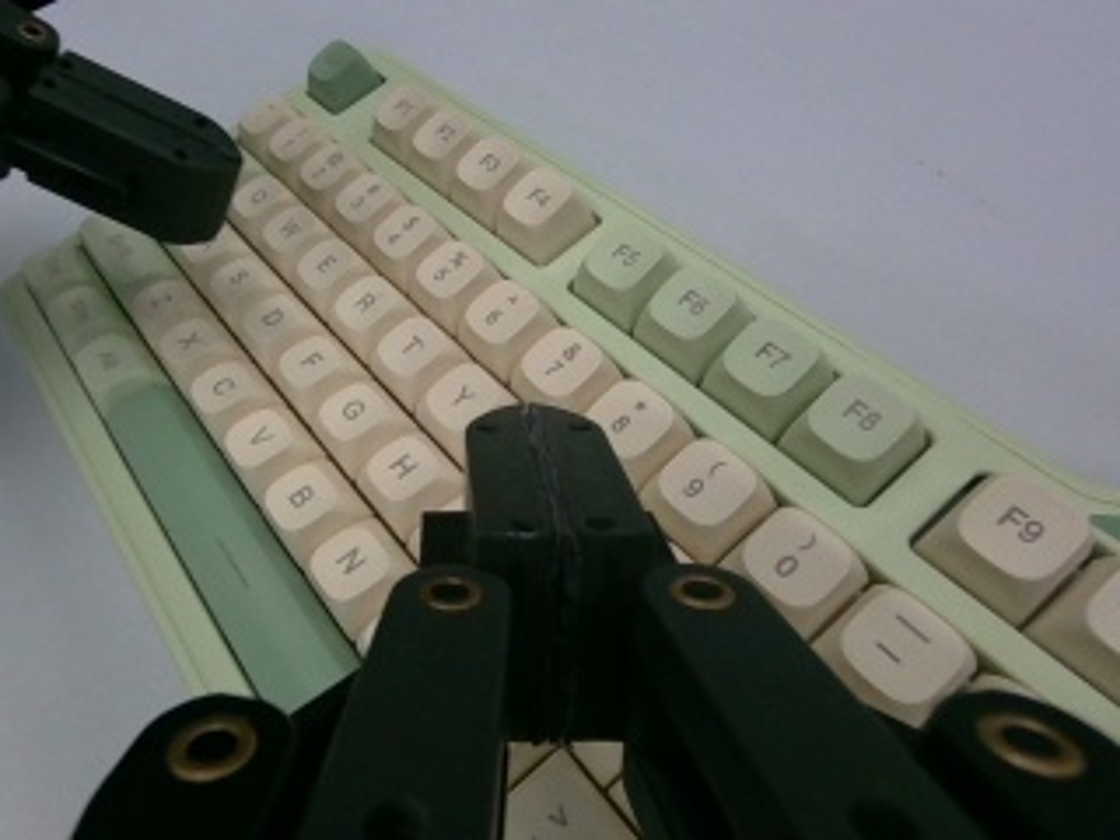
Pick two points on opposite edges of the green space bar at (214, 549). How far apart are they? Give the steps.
Actual span ≈ 1.8 cm
Edges: (186, 568), (262, 517)
Span in the image = √((262 − 186)² + (568 − 517)²) = 92 px
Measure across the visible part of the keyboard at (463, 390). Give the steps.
Actual span ≈ 22.9 cm
Edges: (24, 345), (1023, 449)
Span in the image = √((1023 − 24)² + (449 − 345)²) = 1004 px
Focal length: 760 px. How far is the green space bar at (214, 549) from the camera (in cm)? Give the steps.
Depth = focal length × actual span ÷ span in the image = 760 × 1.8 ÷ 92 = 14.9 cm
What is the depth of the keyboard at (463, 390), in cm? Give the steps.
Depth = focal length × actual span ÷ span in the image = 760 × 22.9 ÷ 1004 = 17.3 cm
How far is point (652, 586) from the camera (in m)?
0.070
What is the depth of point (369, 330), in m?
0.174
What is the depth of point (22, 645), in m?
0.178
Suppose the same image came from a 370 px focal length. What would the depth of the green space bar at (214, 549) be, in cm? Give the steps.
Depth = focal length × actual span ÷ span in the image = 370 × 1.8 ÷ 92 = 7.2 cm
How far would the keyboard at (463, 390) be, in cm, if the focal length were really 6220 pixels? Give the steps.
Depth = focal length × actual span ÷ span in the image = 6220 × 22.9 ÷ 1004 = 141.9 cm
